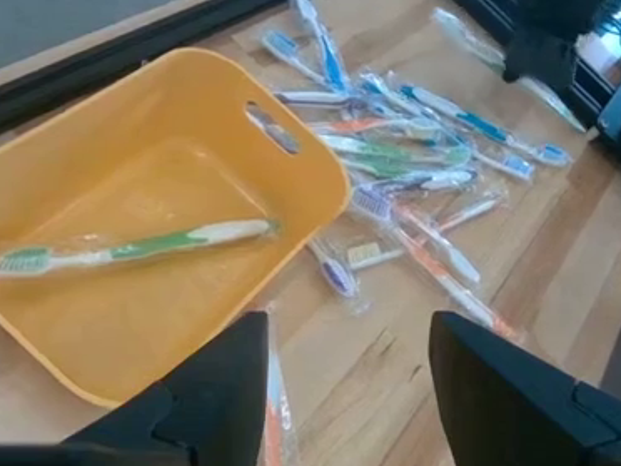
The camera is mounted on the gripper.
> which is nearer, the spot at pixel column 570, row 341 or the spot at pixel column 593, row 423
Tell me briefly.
That would be the spot at pixel column 593, row 423.
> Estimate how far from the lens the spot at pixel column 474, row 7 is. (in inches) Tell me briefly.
Roughly 24.8 in from the viewpoint.
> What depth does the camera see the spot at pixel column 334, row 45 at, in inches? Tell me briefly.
Close to 20.1 in.
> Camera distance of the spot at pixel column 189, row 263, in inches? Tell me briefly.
The depth is 14.1 in.
